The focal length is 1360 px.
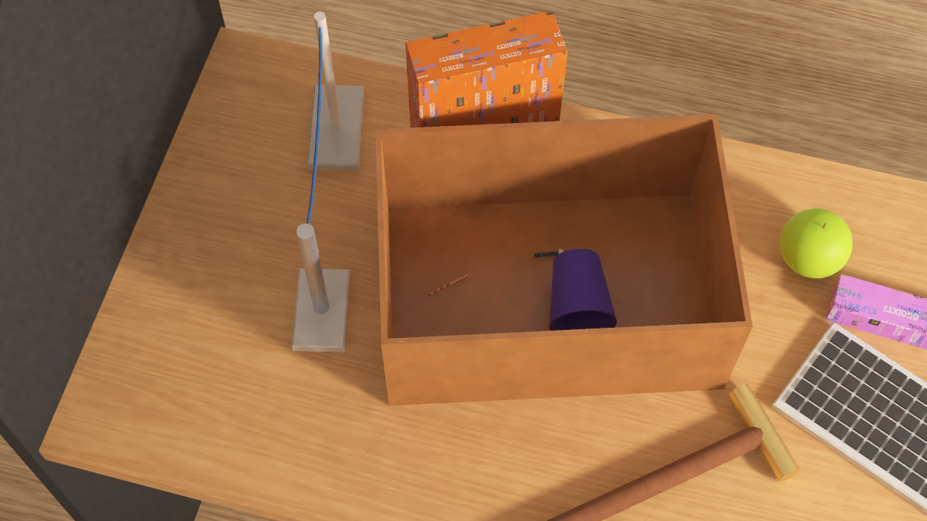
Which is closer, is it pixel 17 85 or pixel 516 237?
pixel 17 85

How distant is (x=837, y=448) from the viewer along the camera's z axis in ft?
4.917

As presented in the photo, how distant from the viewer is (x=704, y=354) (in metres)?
1.452

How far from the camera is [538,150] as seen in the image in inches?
60.93

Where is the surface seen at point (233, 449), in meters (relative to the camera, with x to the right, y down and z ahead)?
(-0.255, 0.210, 1.510)

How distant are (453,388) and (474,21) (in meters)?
1.322

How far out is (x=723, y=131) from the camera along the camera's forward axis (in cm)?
255.5

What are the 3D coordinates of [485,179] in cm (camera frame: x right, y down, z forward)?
(2.6, -9.5, 160.0)

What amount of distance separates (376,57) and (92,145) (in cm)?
122.4

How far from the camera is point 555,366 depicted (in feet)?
4.785

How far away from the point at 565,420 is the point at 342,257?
33.0 centimetres

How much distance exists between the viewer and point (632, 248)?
162.4 cm

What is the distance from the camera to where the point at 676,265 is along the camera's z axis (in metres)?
1.613

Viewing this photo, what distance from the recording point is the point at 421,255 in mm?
1619

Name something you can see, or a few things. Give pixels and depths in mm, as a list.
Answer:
- hammer (698, 462): 1477 mm
- box (488, 74): 1481 mm

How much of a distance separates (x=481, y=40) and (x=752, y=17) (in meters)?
1.331

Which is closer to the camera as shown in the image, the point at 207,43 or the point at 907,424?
the point at 907,424
